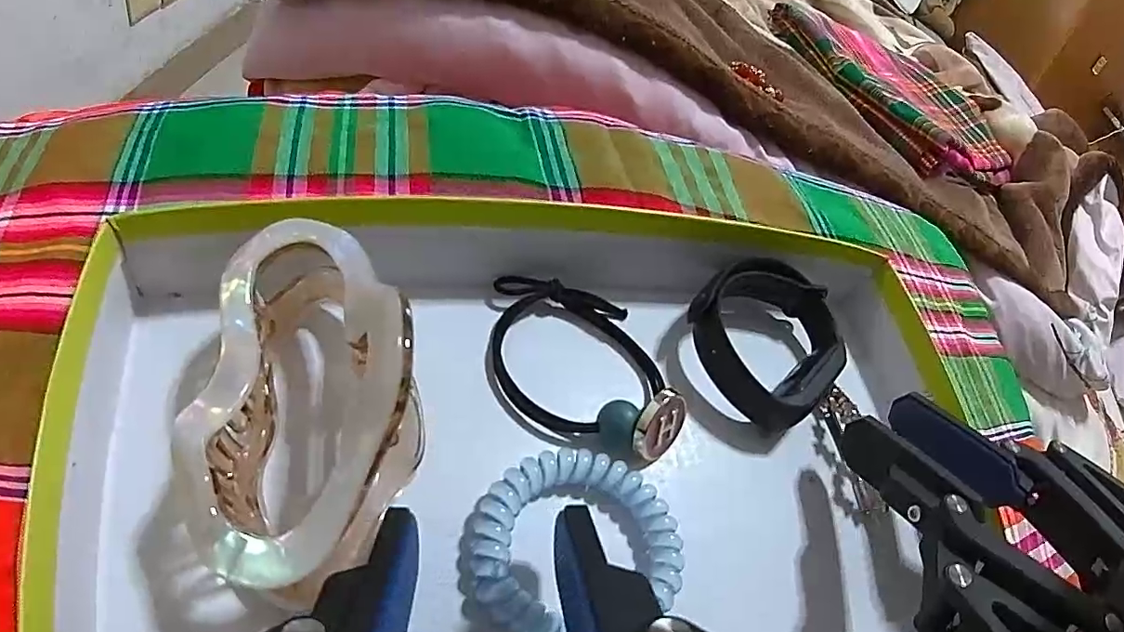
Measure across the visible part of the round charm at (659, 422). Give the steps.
Real size ≈ 2.0 cm
Opposite edges: (638, 456), (679, 394)
Size in the image = √((679 - 638)² + (456 - 394)²) = 74 px
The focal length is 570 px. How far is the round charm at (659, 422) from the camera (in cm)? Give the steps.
Depth = focal length × real size / size in the image = 570 × 2.0 / 74 = 15.4 cm
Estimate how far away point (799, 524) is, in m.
0.155
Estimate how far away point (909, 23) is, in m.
0.973
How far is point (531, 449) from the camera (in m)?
0.152
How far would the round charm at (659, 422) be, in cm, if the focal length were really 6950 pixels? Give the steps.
Depth = focal length × real size / size in the image = 6950 × 2.0 / 74 = 187.8 cm
